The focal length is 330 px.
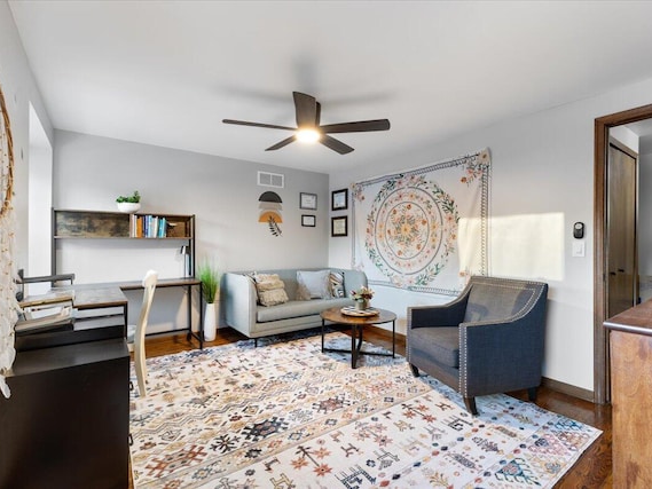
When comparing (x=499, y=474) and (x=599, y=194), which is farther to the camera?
(x=599, y=194)

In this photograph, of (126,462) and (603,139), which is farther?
(603,139)

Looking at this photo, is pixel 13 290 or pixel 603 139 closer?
pixel 13 290

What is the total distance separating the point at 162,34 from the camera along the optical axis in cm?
186

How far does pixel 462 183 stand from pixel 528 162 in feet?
2.13

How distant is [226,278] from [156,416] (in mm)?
2103

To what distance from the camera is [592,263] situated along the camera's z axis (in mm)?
2503

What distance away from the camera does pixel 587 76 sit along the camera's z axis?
87.7 inches

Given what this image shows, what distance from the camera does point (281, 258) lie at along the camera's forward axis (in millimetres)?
4901

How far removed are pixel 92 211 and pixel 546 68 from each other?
4144 mm

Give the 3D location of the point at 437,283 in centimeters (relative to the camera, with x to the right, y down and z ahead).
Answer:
(125, 44, 368)

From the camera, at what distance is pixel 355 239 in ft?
15.8

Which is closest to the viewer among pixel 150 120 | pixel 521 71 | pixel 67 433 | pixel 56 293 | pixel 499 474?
pixel 67 433

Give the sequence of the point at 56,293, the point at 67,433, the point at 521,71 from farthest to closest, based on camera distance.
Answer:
the point at 56,293 → the point at 521,71 → the point at 67,433

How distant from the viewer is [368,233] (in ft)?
15.0

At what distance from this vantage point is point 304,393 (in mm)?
2581

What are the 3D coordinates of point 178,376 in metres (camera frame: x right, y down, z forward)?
(-1.30, 1.16, 2.90)

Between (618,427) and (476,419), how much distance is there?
4.12 feet

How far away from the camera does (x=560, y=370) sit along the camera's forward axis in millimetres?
2675

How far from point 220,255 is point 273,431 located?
2.73 m

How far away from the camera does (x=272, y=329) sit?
3.74 meters

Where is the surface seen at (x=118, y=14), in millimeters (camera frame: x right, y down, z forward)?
(-1063, -1181, 1700)

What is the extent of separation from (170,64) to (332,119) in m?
1.41
